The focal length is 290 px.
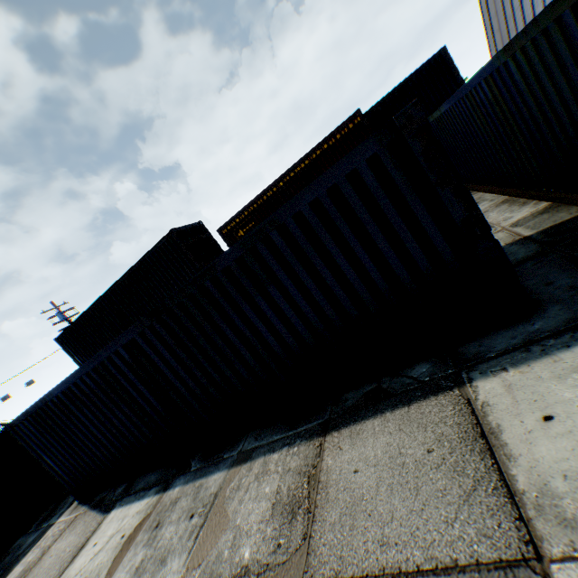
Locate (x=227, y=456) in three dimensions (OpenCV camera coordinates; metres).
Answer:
(-1.16, 3.15, 5.43)

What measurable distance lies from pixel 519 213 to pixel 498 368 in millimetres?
4863

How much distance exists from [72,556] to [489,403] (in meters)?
8.27

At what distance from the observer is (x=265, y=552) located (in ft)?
10.5

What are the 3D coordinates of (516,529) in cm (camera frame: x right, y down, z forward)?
(163, 173, 208)

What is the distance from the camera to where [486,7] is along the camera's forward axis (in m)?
28.4

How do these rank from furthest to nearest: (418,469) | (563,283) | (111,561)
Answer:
(111,561) > (563,283) > (418,469)

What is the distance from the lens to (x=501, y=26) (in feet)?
89.1

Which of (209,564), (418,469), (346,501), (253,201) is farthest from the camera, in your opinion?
(253,201)

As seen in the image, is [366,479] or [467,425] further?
[366,479]

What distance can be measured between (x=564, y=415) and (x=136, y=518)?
22.9 feet

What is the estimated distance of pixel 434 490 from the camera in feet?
8.66

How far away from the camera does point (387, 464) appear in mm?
3166

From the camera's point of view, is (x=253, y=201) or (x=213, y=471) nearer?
(x=213, y=471)

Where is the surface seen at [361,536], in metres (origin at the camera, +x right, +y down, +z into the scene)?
(0.68, 2.31, 2.70)

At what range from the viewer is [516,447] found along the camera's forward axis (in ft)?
8.29

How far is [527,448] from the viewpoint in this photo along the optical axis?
2463 millimetres

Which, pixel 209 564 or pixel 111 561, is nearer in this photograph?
pixel 209 564

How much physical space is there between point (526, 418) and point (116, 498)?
8.54 m

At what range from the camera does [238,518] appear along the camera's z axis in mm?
3875

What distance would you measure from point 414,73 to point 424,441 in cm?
2145

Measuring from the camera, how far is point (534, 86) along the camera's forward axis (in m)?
4.50

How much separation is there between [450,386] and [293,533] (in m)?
2.46
